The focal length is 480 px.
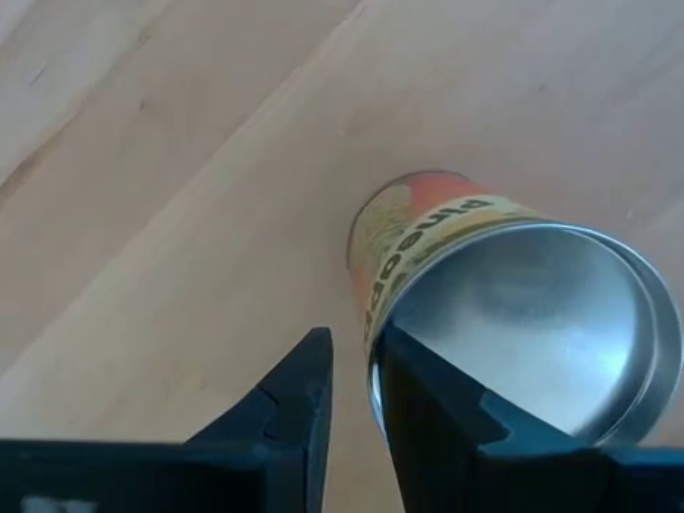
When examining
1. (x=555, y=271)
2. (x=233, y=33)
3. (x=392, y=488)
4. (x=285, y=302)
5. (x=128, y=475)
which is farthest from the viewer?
(x=392, y=488)

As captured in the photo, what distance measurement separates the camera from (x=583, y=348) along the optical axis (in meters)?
0.129

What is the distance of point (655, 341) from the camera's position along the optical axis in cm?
12.6

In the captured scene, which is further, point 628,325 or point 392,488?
point 392,488

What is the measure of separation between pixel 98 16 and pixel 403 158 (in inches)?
4.87

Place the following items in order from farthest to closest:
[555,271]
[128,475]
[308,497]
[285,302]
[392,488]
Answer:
1. [392,488]
2. [285,302]
3. [555,271]
4. [308,497]
5. [128,475]

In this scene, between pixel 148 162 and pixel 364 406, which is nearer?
pixel 148 162

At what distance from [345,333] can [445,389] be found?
13.5 cm

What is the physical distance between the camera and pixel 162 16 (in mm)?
168

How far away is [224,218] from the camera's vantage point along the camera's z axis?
0.625ft

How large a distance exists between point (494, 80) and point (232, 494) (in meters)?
0.179

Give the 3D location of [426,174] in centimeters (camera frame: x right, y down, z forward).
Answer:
(3.1, -3.1, 18.2)

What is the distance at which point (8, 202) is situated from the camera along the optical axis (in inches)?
7.27

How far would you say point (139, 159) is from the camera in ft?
0.598

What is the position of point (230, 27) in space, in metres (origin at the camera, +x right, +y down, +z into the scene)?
(-0.040, -0.083, 0.170)

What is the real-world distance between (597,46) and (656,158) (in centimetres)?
4.9

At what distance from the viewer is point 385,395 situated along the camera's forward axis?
0.097m

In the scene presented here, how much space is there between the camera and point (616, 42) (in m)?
0.178

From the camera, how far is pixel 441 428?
0.223 feet

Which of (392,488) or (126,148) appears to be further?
(392,488)

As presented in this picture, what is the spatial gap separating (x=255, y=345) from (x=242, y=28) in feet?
0.417

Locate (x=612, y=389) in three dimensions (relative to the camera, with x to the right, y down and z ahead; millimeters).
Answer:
(71, 35, 130)

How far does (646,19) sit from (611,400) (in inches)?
5.32
